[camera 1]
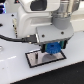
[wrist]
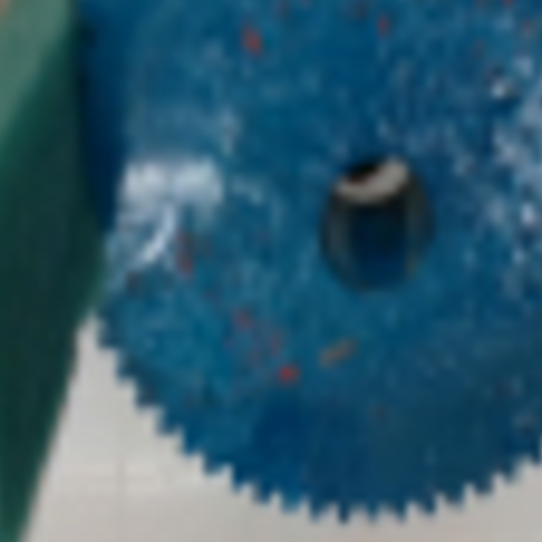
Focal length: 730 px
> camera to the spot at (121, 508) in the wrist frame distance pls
433 mm
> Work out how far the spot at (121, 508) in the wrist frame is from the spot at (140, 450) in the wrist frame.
39 mm
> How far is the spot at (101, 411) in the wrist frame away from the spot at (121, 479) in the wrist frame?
44 mm
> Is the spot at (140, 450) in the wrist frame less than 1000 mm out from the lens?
Yes
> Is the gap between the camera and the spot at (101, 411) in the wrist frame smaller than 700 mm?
Yes
